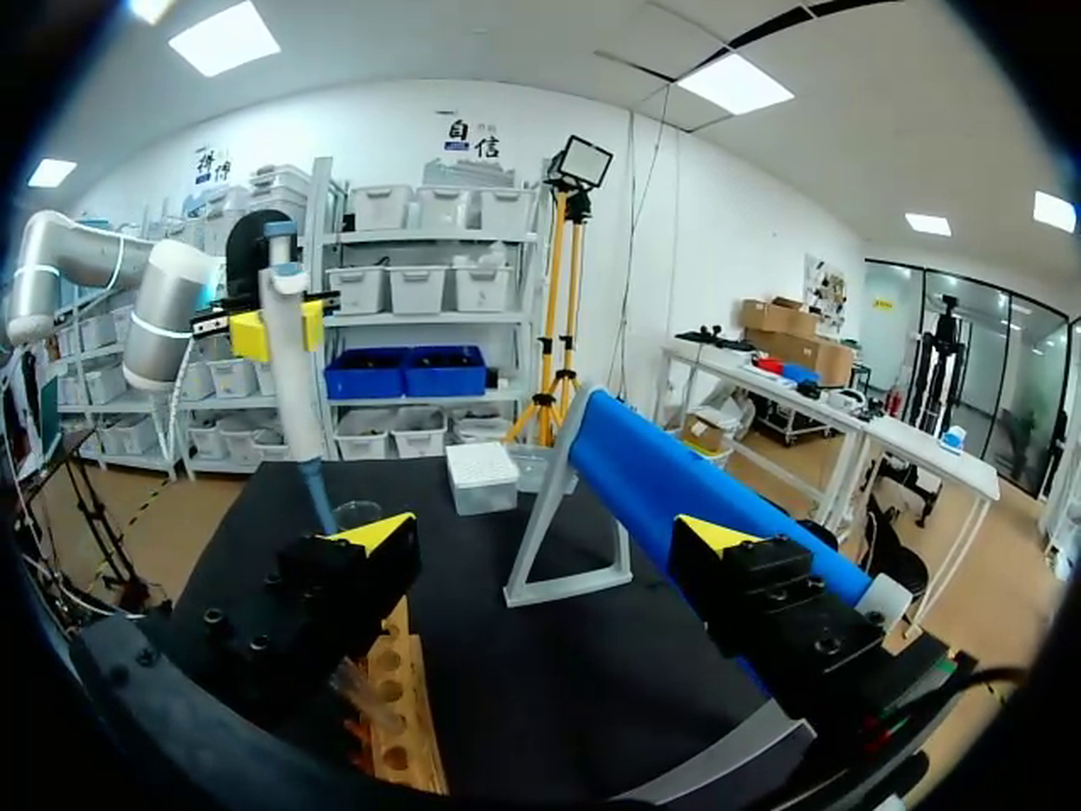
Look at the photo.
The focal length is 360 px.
**What's the distance from my viewpoint to the white box at column 482, row 472?**
~21.7 inches

**I'm curious how wide the white box at column 482, row 472 is.**
~4.2 inches

